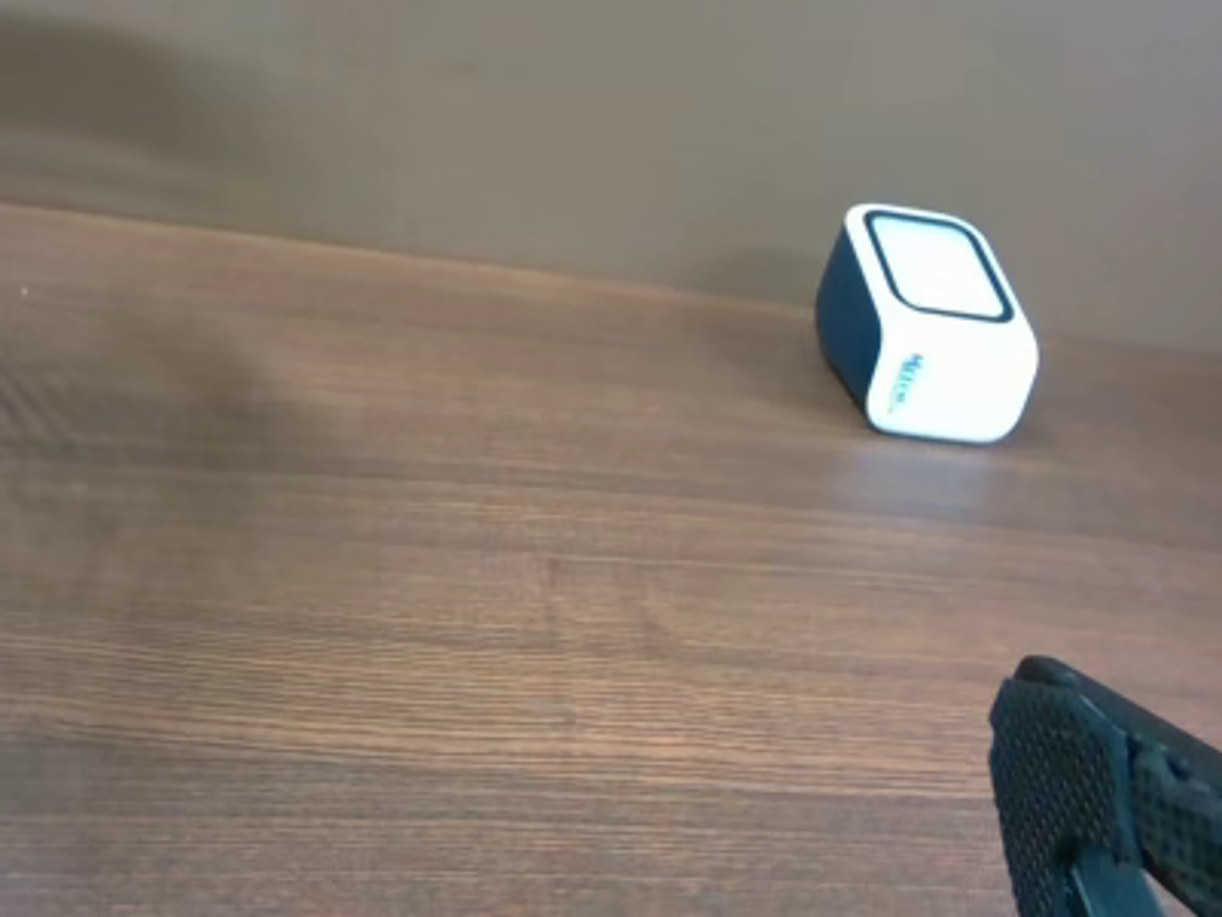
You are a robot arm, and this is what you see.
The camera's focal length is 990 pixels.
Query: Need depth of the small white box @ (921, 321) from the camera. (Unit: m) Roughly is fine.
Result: 0.51 meters.
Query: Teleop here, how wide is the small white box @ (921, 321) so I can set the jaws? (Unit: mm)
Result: Roughly 114 millimeters.
